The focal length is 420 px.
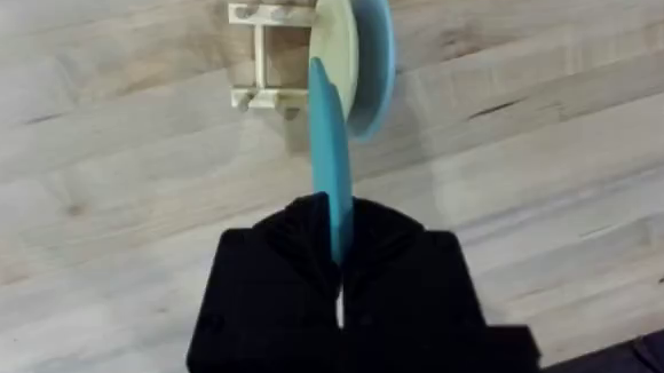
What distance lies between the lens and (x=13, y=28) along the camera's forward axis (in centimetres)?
32.9

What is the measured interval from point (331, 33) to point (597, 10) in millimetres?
272

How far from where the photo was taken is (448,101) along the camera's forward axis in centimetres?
39.8

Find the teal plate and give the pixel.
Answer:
(329,148)

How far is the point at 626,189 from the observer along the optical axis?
460 mm

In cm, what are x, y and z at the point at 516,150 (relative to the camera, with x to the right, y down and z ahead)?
(18.9, -3.7, 42.6)

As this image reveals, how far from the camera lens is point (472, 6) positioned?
37.1 centimetres

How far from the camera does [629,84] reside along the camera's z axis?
1.370 ft

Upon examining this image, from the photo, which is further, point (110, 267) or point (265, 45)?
point (110, 267)

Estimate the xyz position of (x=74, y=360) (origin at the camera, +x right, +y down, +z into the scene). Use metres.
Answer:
(-0.266, 0.181, 0.438)

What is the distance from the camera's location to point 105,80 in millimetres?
351

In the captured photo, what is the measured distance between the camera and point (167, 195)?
1.286 feet

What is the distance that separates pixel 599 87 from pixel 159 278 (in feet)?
1.570

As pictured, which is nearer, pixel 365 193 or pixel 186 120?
pixel 186 120

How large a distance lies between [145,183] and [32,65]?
12.9cm

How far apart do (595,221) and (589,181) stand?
52 mm

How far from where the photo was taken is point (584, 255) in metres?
0.483

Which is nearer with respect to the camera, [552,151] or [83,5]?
[83,5]
